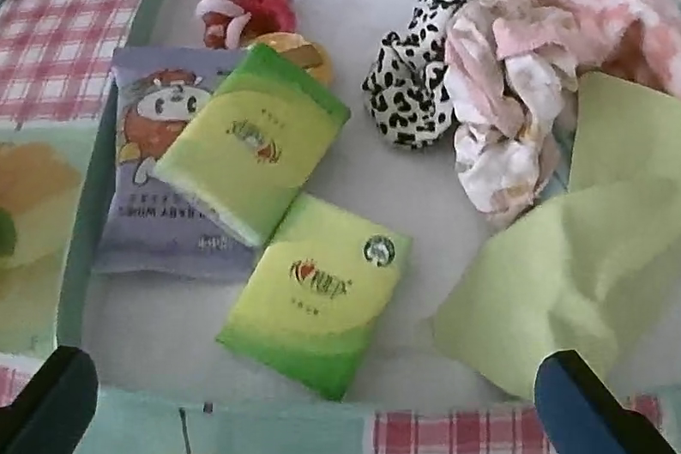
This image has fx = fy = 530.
Would the green tissue pack located at x=251, y=147 turn out narrow enough for fingers spreading to 4.3 inches? Answer in JSON.
Answer:
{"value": true}
To reach the green cloth located at x=585, y=271, does the purple wipes pack located at x=152, y=228 need to go left or right, judging by the image? Answer in JSON.
Answer:
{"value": "right"}
left or right: which way does the spotted scrunchie go to reach the green tissue pack located at x=251, y=147? Answer in JSON.
Answer:
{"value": "left"}
For moving the green tissue pack located at x=251, y=147 to the purple wipes pack located at x=152, y=228, state the direction in the image: up or down. Answer in JSON.
Answer:
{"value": "down"}
